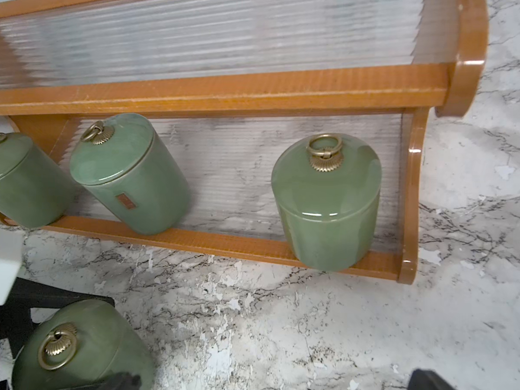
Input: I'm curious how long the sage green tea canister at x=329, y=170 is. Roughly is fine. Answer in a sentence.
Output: From one end to the other, the sage green tea canister at x=329, y=170 is roughly 10 centimetres.
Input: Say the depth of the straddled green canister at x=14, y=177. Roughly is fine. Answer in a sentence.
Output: The distance from the camera to the straddled green canister at x=14, y=177 is 29 centimetres.
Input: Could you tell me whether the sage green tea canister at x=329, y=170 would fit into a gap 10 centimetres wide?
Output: Yes
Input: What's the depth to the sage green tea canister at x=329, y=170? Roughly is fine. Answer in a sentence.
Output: The distance between the lens and the sage green tea canister at x=329, y=170 is 19 centimetres.
